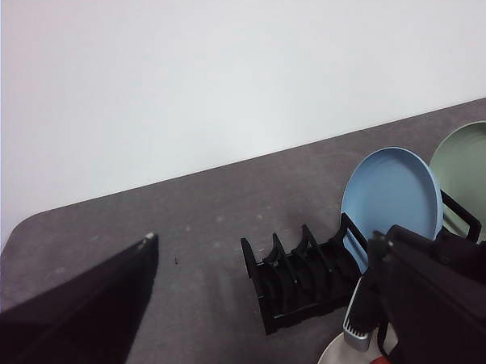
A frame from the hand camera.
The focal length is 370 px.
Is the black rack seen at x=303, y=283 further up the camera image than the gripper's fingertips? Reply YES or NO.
NO.
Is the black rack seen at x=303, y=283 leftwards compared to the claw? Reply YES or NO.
NO.
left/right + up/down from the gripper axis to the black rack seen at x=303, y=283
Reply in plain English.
Shift 5.9 centimetres right and 27.9 centimetres down.
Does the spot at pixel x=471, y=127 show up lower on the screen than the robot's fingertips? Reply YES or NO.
NO.
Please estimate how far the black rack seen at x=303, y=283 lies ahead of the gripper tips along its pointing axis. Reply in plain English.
About 34.1 centimetres along the axis.
